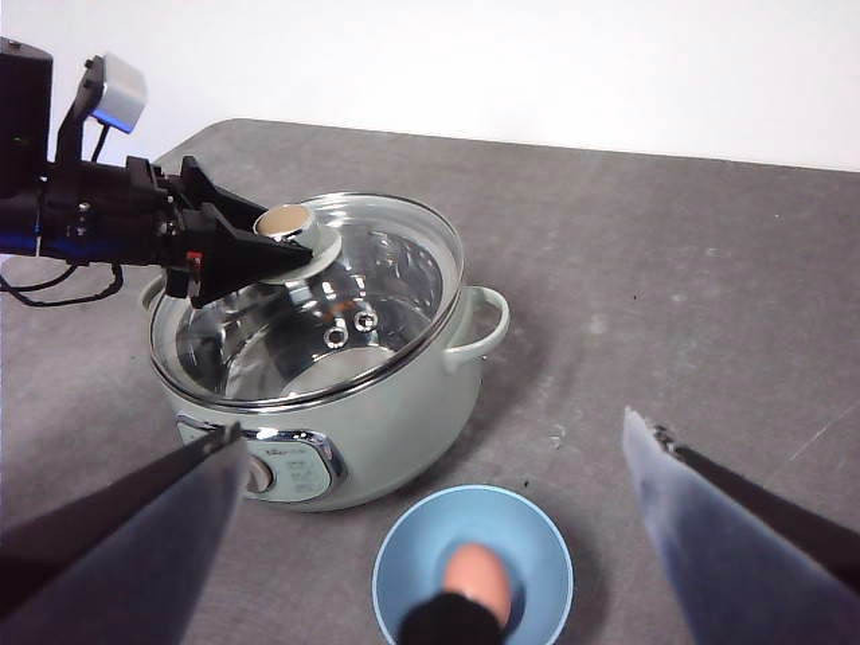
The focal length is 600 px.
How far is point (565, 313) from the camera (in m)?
0.598
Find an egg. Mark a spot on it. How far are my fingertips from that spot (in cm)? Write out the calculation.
Where the fingertips would meet: pixel (440, 437), depth ≈ 13.4 cm
Egg: pixel (477, 577), depth ≈ 37.6 cm
Forward = object depth - fingertip depth = 37.6 - 13.4 = 24.2 cm
Right of the fingertips ≈ 2.3 cm
Down from the fingertips ≈ 13.3 cm
Distance = √(forward² + right² + down²) = √(24.2² + 2.3² + 13.3²) = 27.7 cm
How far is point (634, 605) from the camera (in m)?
0.391
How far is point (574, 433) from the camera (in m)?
0.494
